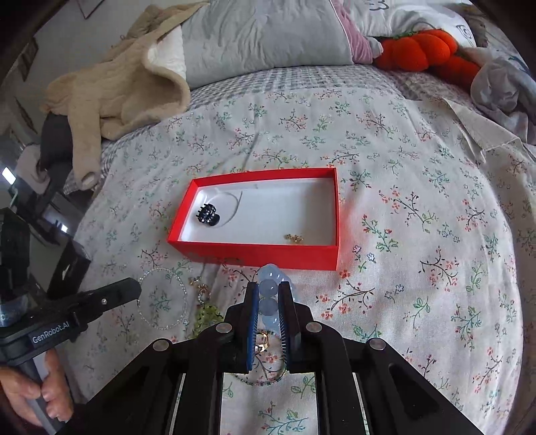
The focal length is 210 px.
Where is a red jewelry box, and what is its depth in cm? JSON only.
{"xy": [261, 207], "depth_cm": 22.4}
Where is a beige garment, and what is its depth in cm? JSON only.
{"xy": [118, 95], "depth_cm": 58.3}
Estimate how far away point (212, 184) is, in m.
0.250
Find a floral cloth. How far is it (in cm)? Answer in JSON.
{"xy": [436, 257], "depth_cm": 17.4}
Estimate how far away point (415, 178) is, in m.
0.226
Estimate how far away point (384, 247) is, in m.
0.201
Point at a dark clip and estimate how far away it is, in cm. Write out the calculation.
Pixel: (207, 215)
Edge pixels: (199, 210), (219, 219)
Span in pixels = √((219 - 199)² + (219 - 210)²) = 22 px
Actual span ≈ 2.5 cm
Depth = focal length × actual span / span in pixels = 210 × 2.5 / 22 = 23.9 cm
